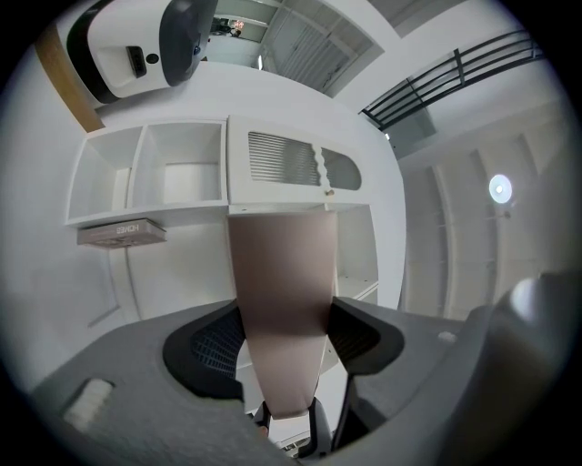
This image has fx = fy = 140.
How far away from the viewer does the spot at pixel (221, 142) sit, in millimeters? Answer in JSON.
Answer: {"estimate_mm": 332}
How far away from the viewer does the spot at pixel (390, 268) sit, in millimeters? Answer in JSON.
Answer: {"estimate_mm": 1205}
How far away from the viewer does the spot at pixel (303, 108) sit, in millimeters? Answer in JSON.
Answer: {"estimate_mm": 914}
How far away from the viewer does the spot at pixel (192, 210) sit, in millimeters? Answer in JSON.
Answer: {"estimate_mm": 311}
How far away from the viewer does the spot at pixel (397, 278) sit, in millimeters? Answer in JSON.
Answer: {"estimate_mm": 1325}
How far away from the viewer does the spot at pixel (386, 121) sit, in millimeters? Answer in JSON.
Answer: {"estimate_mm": 1681}
